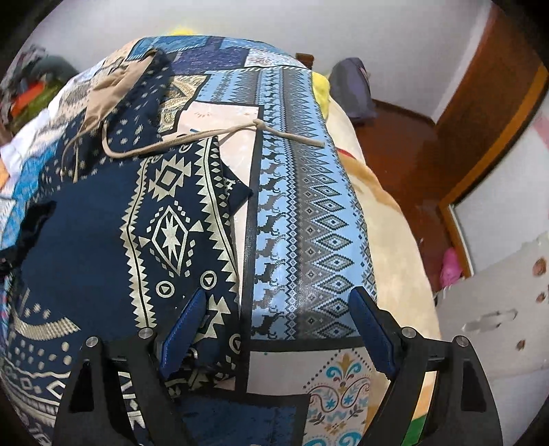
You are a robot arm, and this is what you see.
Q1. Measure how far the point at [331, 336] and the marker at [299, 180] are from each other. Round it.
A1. This image doesn't seem to have a marker in it.

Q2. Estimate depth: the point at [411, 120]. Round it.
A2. ~140 centimetres

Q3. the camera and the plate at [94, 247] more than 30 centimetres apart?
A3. I can't see the plate here.

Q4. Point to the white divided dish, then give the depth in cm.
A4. I don't see the white divided dish anywhere in the frame.

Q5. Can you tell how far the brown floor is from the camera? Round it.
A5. ~115 centimetres

